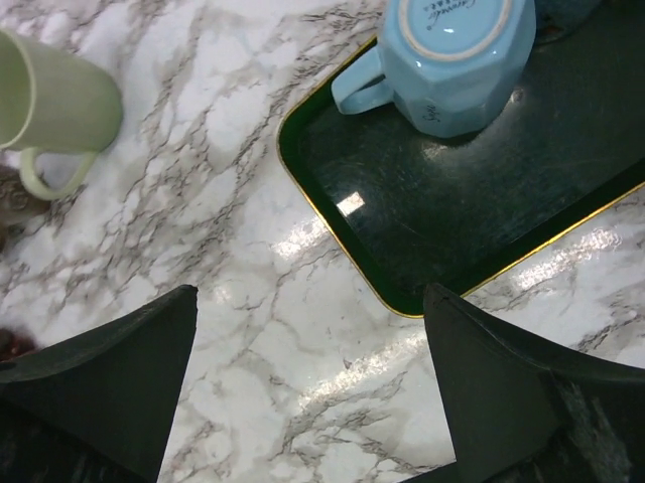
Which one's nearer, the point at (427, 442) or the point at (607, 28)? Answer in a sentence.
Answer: Of the point at (427, 442) and the point at (607, 28), the lower depth value goes to the point at (607, 28).
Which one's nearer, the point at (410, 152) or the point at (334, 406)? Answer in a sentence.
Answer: Of the point at (410, 152) and the point at (334, 406), the lower depth value goes to the point at (410, 152).
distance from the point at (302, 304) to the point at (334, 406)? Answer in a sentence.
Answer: The estimated distance from the point at (334, 406) to the point at (302, 304) is 92 mm.
